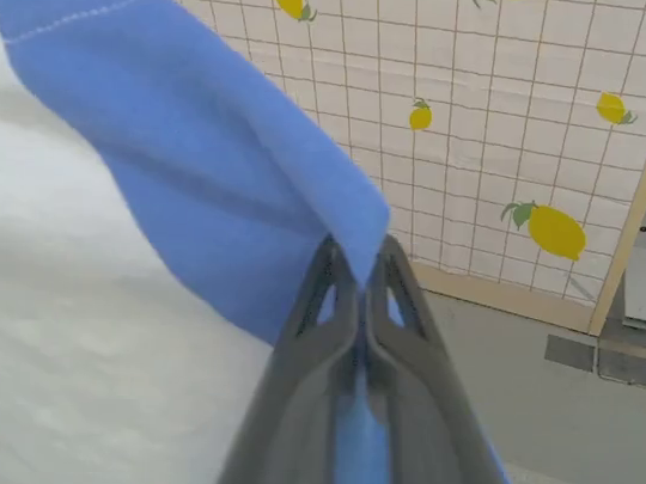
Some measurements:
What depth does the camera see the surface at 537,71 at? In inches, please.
The surface at 537,71 sits about 26.6 in away.
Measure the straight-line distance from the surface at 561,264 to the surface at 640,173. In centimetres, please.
They're about 19.3 cm apart.
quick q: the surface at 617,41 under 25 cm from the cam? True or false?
false
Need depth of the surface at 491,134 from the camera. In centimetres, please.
Approximately 76.0 cm.
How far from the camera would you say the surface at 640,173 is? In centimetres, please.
70.7 cm.
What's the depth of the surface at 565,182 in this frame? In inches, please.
The camera is 29.9 in from the surface at 565,182.
